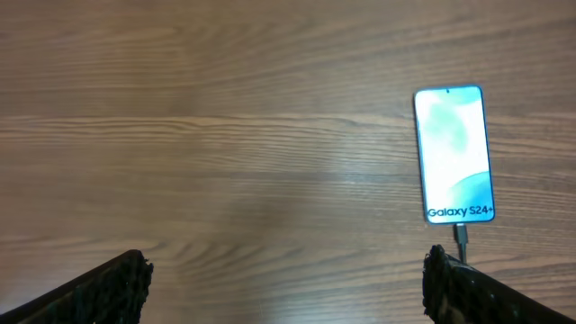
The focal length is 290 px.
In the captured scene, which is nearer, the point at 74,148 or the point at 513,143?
the point at 513,143

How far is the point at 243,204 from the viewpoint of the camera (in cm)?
36.8

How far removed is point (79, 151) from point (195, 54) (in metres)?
0.208

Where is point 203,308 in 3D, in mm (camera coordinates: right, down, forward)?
(-107, 184, 368)

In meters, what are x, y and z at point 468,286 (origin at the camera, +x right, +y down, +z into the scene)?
(0.046, 0.031, 0.073)

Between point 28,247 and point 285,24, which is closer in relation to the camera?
point 285,24

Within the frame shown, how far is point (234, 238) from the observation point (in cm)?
36.8

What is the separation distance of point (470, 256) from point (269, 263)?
0.776 feet

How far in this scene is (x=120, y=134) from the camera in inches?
15.41

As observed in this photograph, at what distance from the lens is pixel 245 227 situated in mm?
367

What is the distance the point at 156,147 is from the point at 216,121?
8.8 centimetres

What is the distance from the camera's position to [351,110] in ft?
1.180

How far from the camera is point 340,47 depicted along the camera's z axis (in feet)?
1.197

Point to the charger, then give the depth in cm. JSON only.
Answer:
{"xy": [461, 238], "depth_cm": 33.3}

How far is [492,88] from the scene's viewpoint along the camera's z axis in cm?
34.3

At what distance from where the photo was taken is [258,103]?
1.222 feet

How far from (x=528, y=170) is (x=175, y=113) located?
1.428ft
